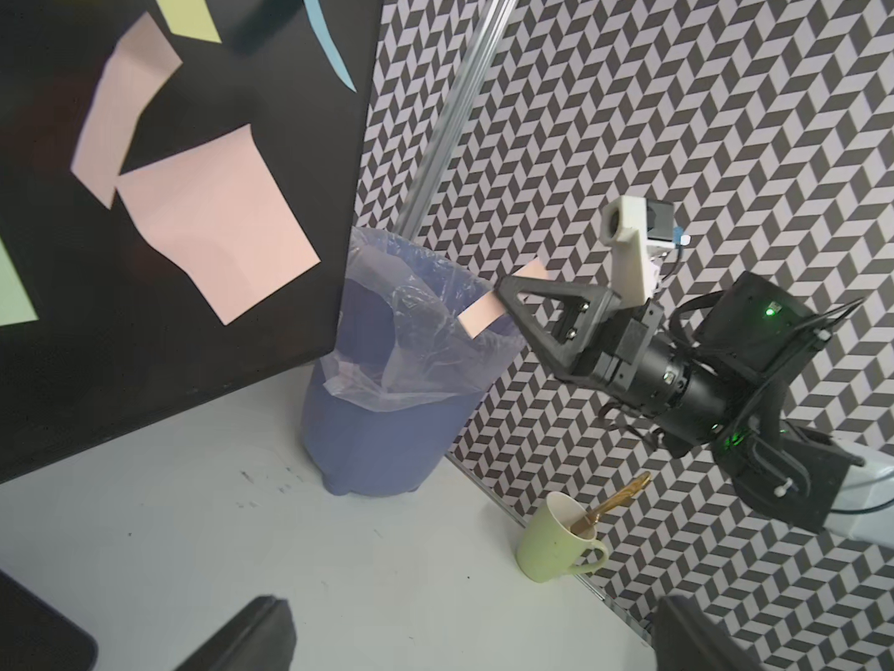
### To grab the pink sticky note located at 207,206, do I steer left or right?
Left

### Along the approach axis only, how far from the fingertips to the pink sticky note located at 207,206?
166 mm

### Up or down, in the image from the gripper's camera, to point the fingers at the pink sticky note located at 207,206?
Up

